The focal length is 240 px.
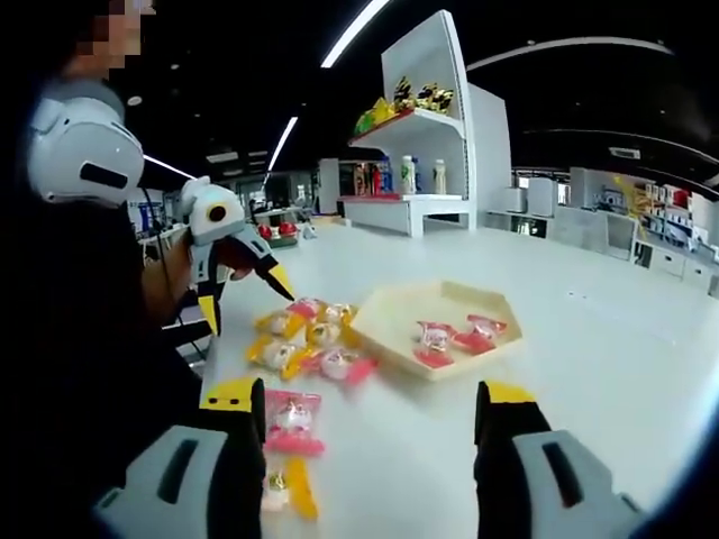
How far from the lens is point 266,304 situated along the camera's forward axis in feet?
1.282

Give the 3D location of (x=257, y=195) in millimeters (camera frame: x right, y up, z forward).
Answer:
(-2689, 1790, 5060)

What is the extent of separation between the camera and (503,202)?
226.0cm

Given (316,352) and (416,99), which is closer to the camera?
(316,352)

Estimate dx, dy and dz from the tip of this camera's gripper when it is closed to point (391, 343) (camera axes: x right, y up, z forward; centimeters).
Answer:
(1.4, -2.9, 13.9)

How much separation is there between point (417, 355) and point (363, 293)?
0.690ft

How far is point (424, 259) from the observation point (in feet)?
1.979

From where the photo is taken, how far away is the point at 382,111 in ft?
3.268

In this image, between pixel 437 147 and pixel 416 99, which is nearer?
pixel 416 99

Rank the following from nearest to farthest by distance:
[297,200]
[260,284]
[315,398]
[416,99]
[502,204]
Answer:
[315,398] → [260,284] → [416,99] → [502,204] → [297,200]

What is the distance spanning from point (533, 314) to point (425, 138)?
3.465 ft

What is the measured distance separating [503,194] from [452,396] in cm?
265.5

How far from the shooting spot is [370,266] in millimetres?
569

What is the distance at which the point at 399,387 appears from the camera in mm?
203

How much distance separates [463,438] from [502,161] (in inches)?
135.42

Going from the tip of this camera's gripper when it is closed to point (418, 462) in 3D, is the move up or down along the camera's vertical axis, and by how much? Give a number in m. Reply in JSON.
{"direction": "down", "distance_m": 0.081}

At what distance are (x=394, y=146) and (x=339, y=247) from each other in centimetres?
82.6

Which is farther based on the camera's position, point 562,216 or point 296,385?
point 562,216

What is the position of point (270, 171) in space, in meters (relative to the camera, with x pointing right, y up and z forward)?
(-2.420, 2.413, 5.057)

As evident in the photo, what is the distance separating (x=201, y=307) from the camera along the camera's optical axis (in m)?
0.216

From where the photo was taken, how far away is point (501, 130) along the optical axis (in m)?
2.577

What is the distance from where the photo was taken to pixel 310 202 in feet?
18.975

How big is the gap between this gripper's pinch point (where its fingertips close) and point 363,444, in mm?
81

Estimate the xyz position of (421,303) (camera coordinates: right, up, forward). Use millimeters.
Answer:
(80, -52, 358)

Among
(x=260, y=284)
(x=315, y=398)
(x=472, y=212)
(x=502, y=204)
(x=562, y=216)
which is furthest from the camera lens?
(x=502, y=204)

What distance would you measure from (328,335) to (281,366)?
2.77 inches

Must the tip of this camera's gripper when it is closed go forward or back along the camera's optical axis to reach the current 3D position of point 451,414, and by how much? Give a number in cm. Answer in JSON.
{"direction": "forward", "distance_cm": 3.7}
